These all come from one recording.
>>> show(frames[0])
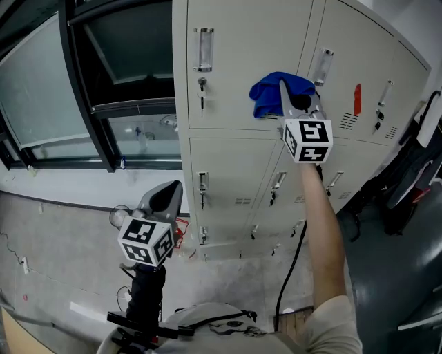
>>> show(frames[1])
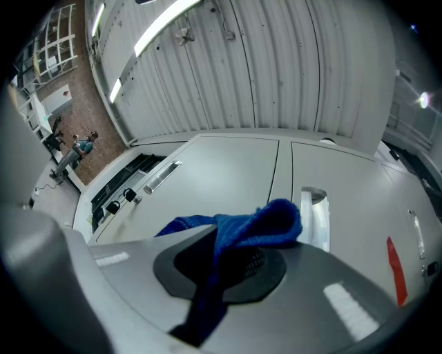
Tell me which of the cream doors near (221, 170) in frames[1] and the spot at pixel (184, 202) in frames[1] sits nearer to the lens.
The nearer one is the spot at pixel (184, 202) in frames[1].
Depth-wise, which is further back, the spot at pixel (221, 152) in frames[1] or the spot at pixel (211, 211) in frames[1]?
the spot at pixel (221, 152) in frames[1]
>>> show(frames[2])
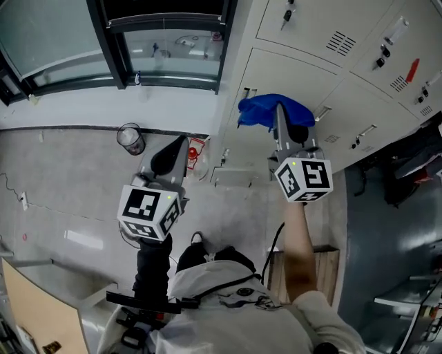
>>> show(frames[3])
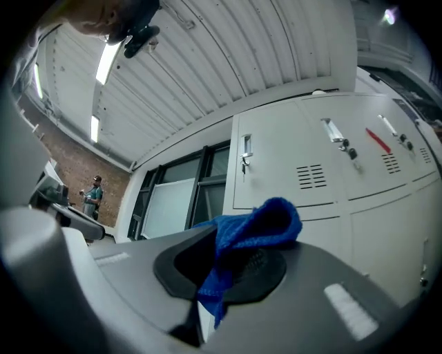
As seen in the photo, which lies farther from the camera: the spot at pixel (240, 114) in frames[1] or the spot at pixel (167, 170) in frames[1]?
That's the spot at pixel (240, 114) in frames[1].
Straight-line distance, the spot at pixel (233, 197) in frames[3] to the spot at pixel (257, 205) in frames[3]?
Somewhere around 2.8 inches.
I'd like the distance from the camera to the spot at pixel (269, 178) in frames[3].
10.2 inches, roughly.
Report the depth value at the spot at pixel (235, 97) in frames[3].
Somewhere near 50.2 inches.
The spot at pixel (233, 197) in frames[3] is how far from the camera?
It's 11.3 inches away.
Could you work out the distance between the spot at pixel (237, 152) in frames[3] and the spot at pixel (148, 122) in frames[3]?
approx 90.1 inches
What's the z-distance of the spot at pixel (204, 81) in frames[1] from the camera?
Somewhere near 42.7 inches.
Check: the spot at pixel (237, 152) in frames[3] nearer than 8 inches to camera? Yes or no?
No
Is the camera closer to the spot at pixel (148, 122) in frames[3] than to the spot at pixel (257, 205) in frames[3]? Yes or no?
No
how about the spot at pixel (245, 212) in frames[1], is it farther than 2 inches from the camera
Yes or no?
Yes
